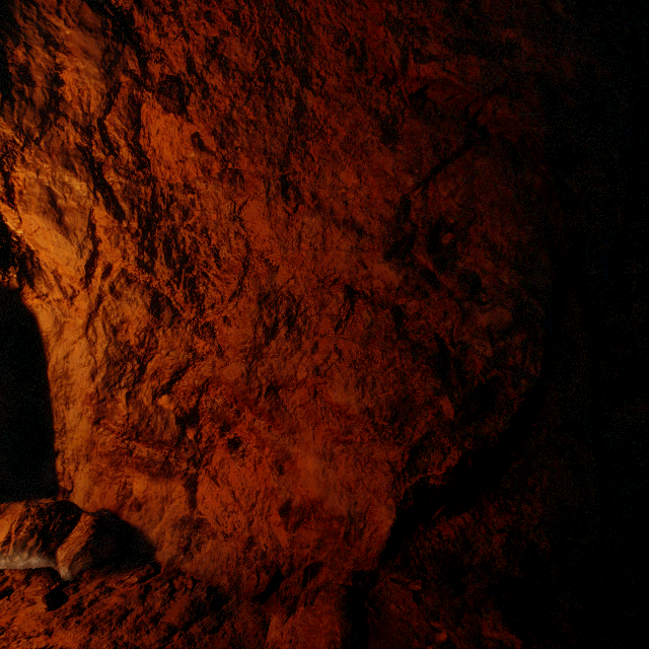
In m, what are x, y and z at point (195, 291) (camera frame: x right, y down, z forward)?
(-0.66, -0.17, 1.66)

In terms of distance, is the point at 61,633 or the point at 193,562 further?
the point at 193,562

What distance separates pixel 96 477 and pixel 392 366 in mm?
1684

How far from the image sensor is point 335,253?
146 cm

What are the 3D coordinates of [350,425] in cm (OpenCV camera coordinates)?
(10, 39, 125)

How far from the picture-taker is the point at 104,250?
1748 mm

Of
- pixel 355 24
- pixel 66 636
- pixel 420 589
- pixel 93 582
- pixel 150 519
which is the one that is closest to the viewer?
pixel 420 589

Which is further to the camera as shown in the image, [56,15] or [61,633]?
[56,15]

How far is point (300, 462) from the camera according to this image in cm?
134

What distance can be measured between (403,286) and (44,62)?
2.13m

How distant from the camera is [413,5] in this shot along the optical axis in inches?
57.1

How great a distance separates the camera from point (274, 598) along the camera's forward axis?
124 cm

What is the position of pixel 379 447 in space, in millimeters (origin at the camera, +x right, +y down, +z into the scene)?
(198, 442, 1165)

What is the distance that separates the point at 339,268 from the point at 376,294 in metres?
0.21

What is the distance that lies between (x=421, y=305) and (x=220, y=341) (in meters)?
0.96

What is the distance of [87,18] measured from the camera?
5.35 feet

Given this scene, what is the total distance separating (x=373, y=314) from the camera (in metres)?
1.36

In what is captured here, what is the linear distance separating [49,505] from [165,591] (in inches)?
28.9

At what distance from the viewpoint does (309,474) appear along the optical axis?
1303 millimetres

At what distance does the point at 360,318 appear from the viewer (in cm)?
138

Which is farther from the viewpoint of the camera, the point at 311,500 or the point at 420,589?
the point at 311,500

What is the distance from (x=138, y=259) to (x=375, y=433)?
1.48 metres

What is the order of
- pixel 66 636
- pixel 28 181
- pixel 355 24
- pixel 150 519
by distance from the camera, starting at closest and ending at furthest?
1. pixel 66 636
2. pixel 355 24
3. pixel 150 519
4. pixel 28 181
